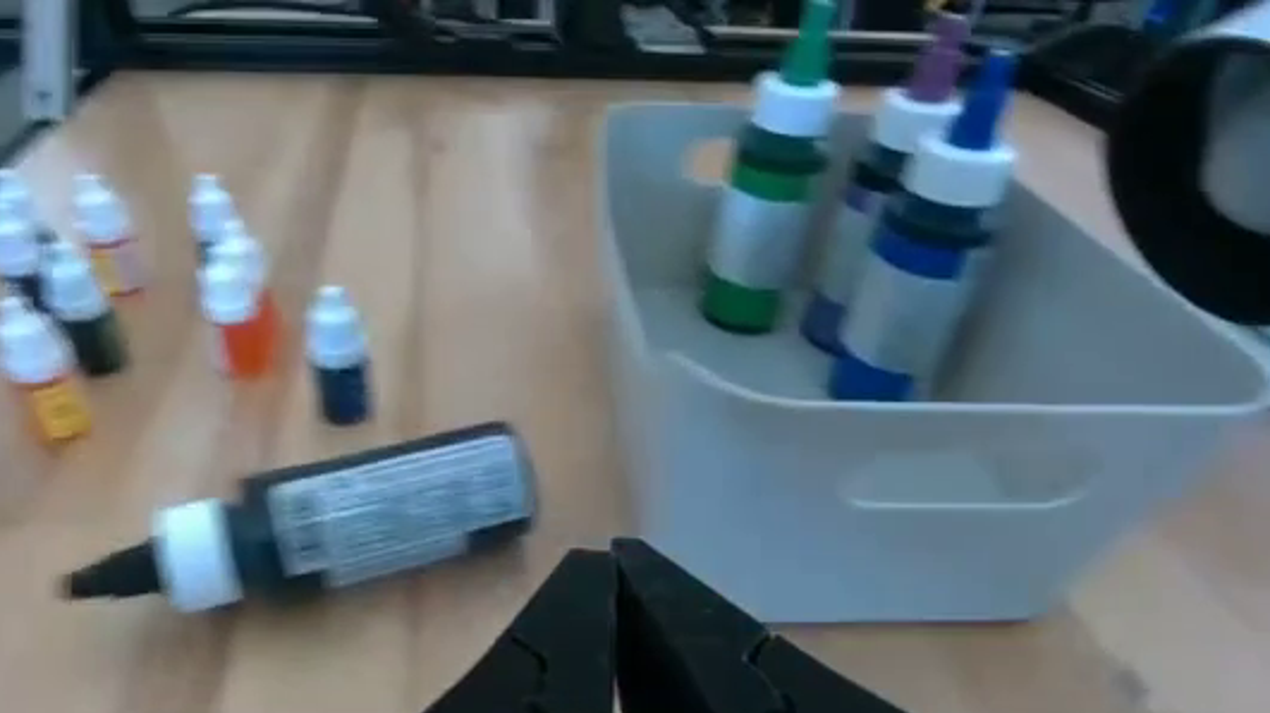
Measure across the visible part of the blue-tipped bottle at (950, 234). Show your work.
Actual size ≈ 3.2 cm
Opposite edges: (884, 212), (986, 247)
Size in the image = √((986 - 884)² + (247 - 212)²) = 108 px
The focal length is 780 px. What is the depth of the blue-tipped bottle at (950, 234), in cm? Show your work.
Distance = focal length × actual size / size in the image = 780 × 3.2 / 108 = 23.1 cm
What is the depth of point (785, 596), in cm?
20.1
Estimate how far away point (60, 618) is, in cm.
20.5
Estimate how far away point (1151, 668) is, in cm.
20.7
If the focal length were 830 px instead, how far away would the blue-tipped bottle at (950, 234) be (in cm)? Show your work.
Distance = focal length × actual size / size in the image = 830 × 3.2 / 108 = 24.6 cm
